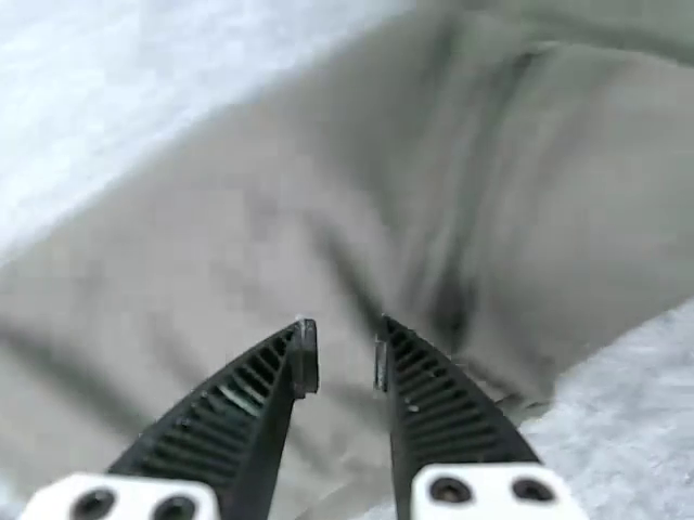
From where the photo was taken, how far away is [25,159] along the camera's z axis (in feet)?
0.592

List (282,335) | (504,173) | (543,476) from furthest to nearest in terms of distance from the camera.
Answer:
(504,173), (282,335), (543,476)

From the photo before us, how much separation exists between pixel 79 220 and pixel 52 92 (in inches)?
1.80

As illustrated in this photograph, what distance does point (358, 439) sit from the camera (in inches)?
8.19

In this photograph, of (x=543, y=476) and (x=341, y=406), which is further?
(x=341, y=406)

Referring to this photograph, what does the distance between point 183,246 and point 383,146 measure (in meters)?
0.083

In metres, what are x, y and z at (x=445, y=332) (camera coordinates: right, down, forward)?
(0.044, 0.030, 0.193)

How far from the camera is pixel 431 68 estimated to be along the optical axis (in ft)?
0.550

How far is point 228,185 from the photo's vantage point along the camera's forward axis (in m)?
0.180

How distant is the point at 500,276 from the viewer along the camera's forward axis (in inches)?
7.33

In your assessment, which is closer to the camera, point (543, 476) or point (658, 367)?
point (543, 476)

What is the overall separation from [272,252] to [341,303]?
0.107 ft

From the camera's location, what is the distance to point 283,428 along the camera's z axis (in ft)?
0.374

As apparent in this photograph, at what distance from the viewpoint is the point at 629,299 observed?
0.620 ft

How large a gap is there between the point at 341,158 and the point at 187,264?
0.234ft

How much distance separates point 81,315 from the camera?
19.7 centimetres

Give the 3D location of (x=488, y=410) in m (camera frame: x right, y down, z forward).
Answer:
(0.029, 0.029, 0.094)
